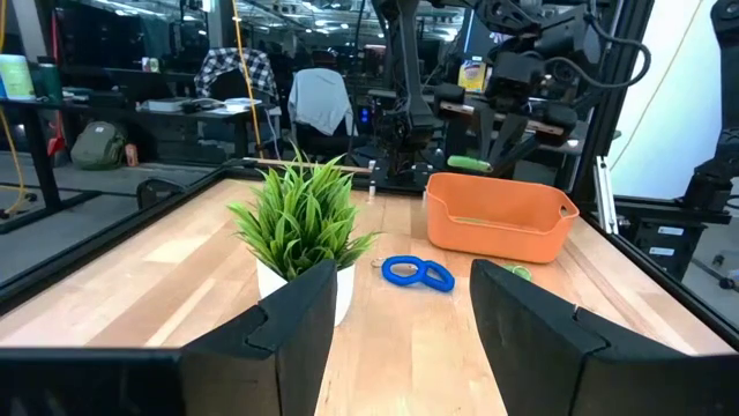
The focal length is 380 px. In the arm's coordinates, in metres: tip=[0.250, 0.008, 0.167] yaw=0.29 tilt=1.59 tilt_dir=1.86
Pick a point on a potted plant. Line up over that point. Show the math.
Potted plant: pixel (296, 224)
Where the gripper would land: below the picture
Offset right in the picture: about -0.065 m
Offset up in the picture: about 0.176 m
Picture right, in the arm's axes = (cos(yaw), sin(yaw)) = (cos(0.29), sin(0.29)) = (0.958, 0.286)
Picture up, in the arm's axes = (-sin(yaw), cos(yaw)) = (-0.286, 0.958)
Move = offset right * picture right + offset up * picture up = -0.065 * (0.958, 0.286) + 0.176 * (-0.286, 0.958) = (-0.113, 0.150) m
Goal = tip + move = (0.250, 0.008) + (-0.113, 0.150) = (0.137, 0.158) m
Length of the move = sqrt((-0.113)^2 + 0.150^2) = 0.188 m
Already lined up (within 0.02 m)? 0.188 >= 0.02, so no
